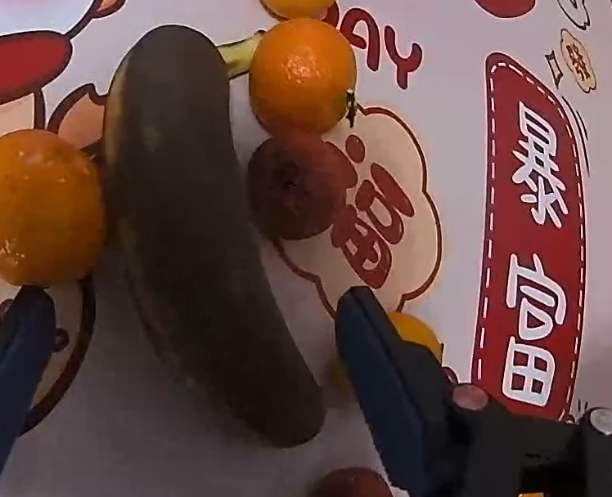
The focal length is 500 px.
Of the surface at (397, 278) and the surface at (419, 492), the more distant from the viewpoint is the surface at (397, 278).
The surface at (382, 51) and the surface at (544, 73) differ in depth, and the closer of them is the surface at (382, 51).
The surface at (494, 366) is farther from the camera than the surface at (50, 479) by 9.2 centimetres.
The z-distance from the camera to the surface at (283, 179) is 14.5 centimetres.
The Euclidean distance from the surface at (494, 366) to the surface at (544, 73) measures 19.2 centimetres.
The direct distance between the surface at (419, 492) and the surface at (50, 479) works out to 9.9 centimetres.
